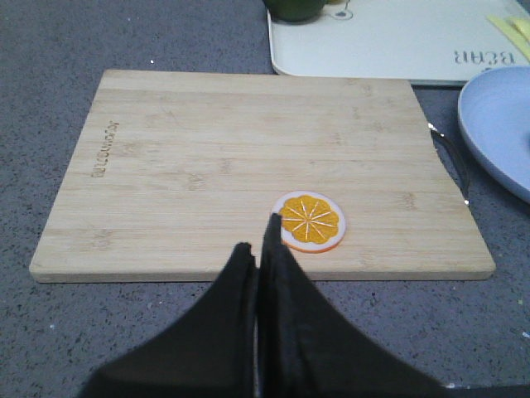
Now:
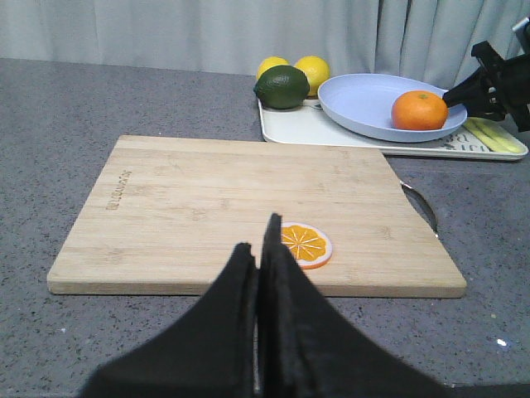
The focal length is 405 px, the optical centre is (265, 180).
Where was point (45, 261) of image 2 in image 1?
[30, 241]
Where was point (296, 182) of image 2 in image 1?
[308, 132]
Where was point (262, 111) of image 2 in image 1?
[272, 26]
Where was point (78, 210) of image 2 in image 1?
[62, 173]
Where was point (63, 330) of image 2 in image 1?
[52, 327]
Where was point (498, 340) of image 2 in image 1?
[522, 332]
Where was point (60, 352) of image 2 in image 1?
[50, 354]
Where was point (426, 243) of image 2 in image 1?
[453, 214]
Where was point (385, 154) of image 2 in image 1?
[415, 86]
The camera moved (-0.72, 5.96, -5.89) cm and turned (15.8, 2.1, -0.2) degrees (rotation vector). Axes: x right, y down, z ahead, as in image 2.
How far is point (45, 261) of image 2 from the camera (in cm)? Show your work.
Same point in image 1: (30, 241)
Lens distortion: small
Corrected for the turn = (30, 241) rotated by (-15.8, -2.1, 0.2) degrees = (-12, 366)
Parallax in y = 366 - 261 = 105 px
Pixels from centre = 366 - 180 = 186 px
Depth = (focal length · move down - pixels from centre · move ahead) / parallax = (405 · 5.96 - 186 · (-5.89)) / 105 = (2413.8 - (-1095.54)) / 105 = 3509.34 / 105 = 33.4 cm
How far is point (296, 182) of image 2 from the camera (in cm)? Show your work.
Same point in image 1: (308, 132)
Lens distortion: small
Corrected for the turn = (308, 132) rotated by (-15.8, -2.1, 0.2) degrees = (293, 245)
Parallax in y = 245 - 182 = 63 px
Pixels from centre = 245 - 180 = 65 px
Depth = (focal length · move down - pixels from centre · move ahead) / parallax = (405 · 5.96 - 65 · (-5.89)) / 63 = (2413.8 - (-382.85)) / 63 = 2796.65 / 63 = 44.4 cm
